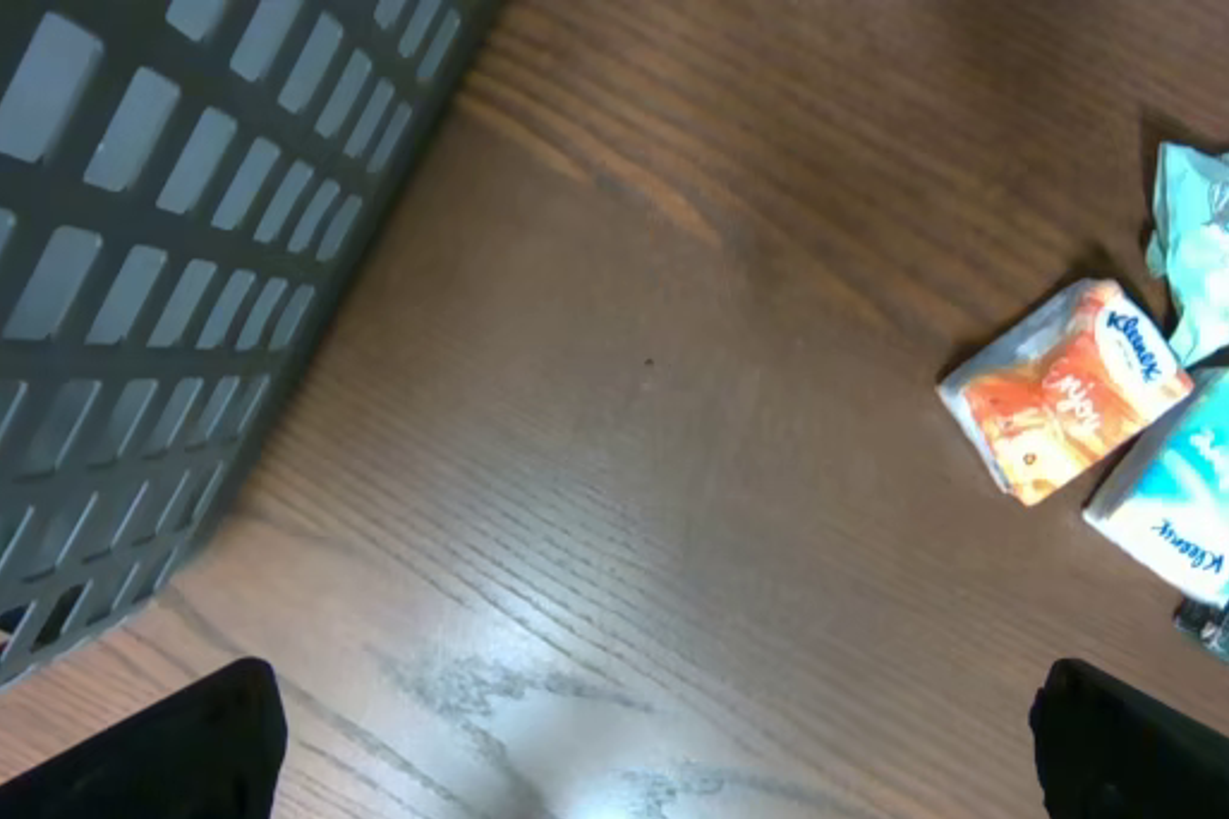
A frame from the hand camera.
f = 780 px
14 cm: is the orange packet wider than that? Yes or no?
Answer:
no
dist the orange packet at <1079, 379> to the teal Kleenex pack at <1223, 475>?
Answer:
It's about 6 cm.
